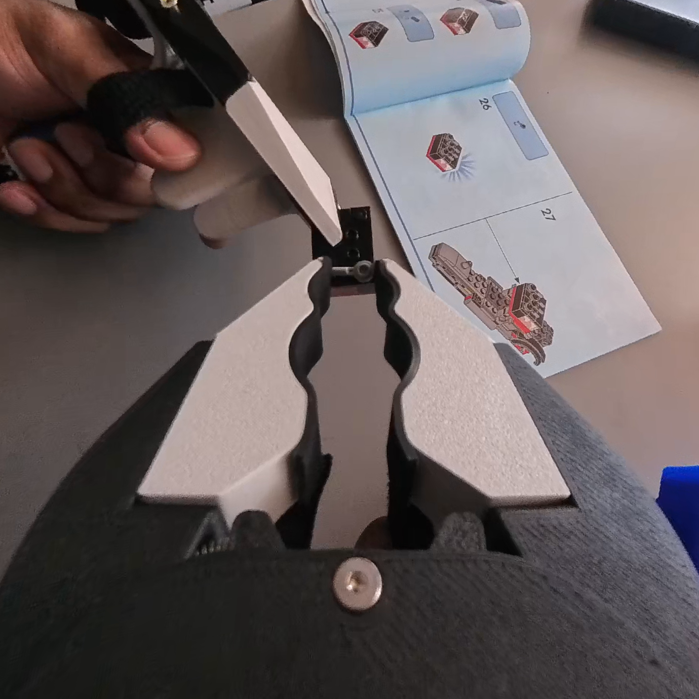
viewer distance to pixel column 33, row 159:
0.163 metres
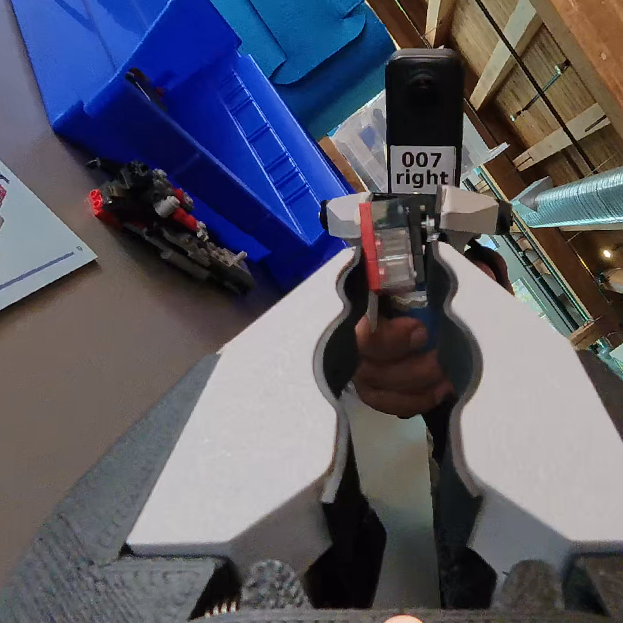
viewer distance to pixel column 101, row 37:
0.303 metres
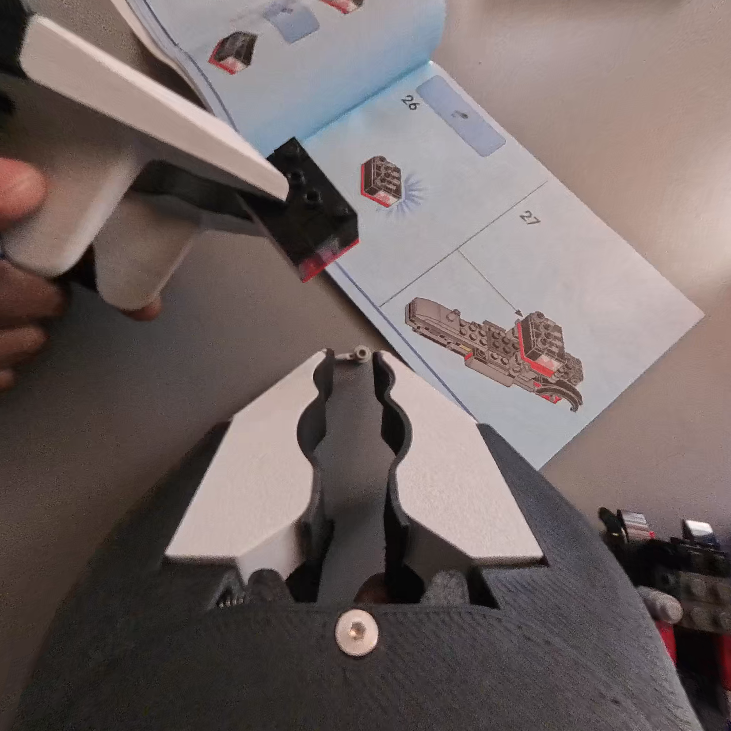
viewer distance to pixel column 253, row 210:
0.110 metres
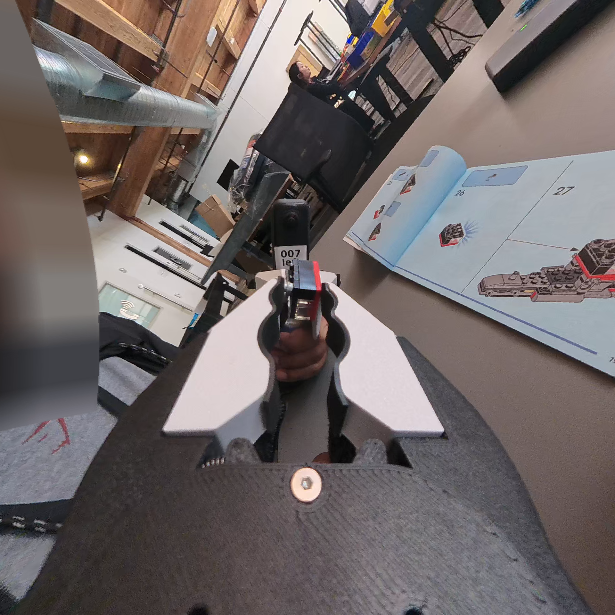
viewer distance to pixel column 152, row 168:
4.798 metres
